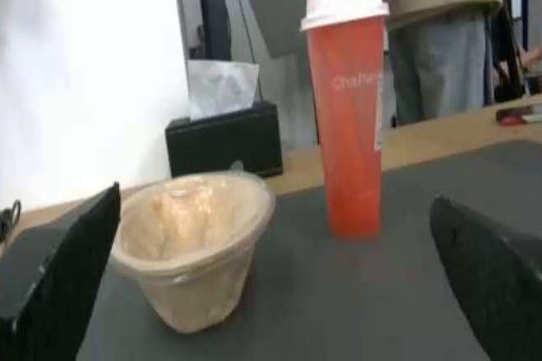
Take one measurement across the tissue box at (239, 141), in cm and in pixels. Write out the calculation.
True span ≈ 19.1 cm
Endpoints: (167, 150), (279, 137)
Span in the image = sqrt((279 - 167)^2 + (150 - 137)^2) = 113 px
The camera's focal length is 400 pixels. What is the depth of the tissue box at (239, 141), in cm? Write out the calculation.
Distance = focal length * true span / span in the image = 400 * 19.1 / 113 = 67.6 cm
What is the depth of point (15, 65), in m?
0.782
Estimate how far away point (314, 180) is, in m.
0.649
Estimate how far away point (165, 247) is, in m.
0.413
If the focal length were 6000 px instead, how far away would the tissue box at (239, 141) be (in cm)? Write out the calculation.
Distance = focal length * true span / span in the image = 6000 * 19.1 / 113 = 1014.2 cm
